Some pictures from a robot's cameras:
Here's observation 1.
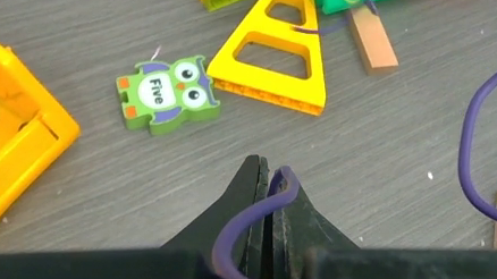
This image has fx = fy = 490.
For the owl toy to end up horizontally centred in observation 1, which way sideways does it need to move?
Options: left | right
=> right
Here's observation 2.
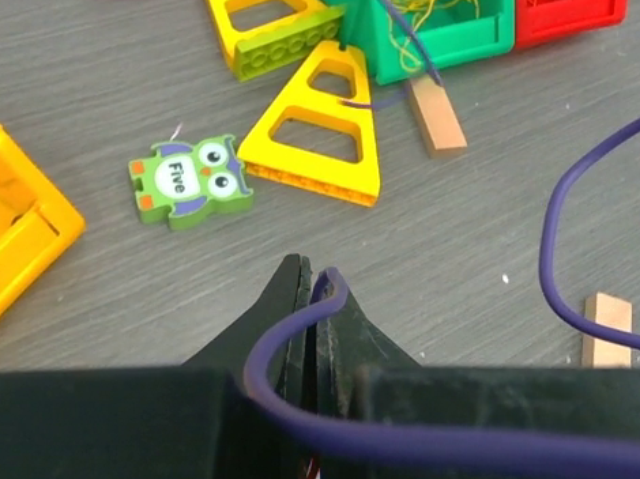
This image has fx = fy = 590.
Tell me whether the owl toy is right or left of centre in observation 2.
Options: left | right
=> left
